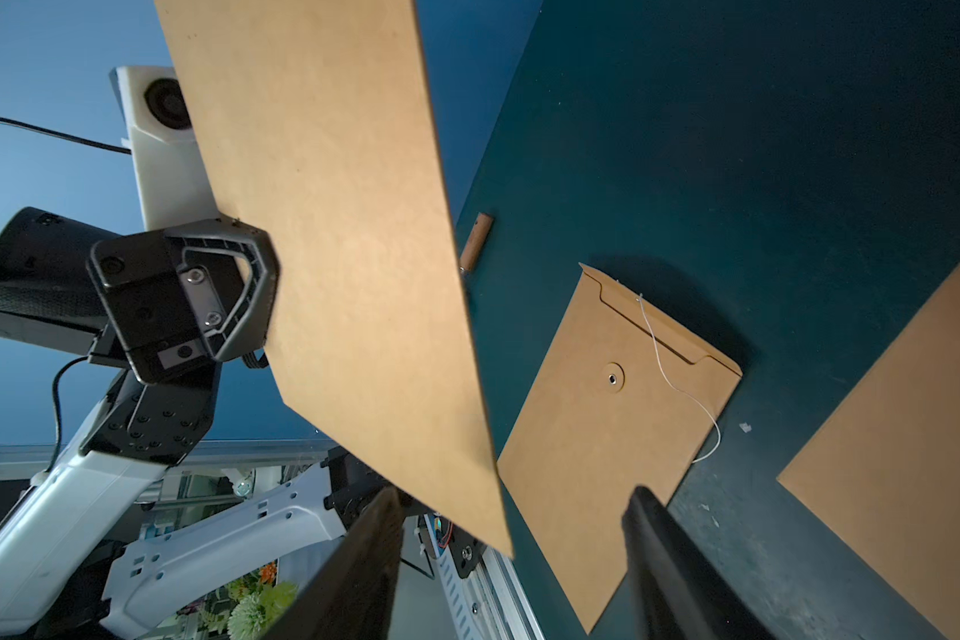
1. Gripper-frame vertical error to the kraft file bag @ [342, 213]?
6.0 cm up
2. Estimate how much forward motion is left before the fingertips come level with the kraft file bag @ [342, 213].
3.8 cm
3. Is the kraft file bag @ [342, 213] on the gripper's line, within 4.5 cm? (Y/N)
N
